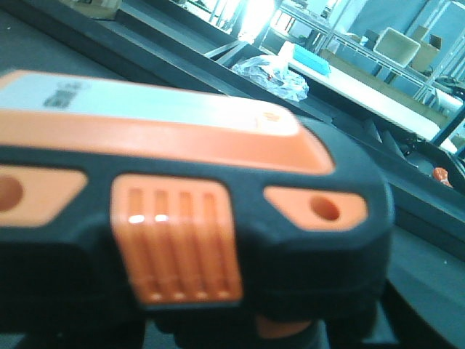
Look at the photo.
1. Judging by the image, how wide do you think the ribbed orange button is? [inches]
0.8 inches
2. At what distance from the camera does the white label panel appear? [inches]
3.2 inches
3. How far would I have to move to get from the white label panel to the ribbed orange button in a straight line? [inches]
1.3 inches
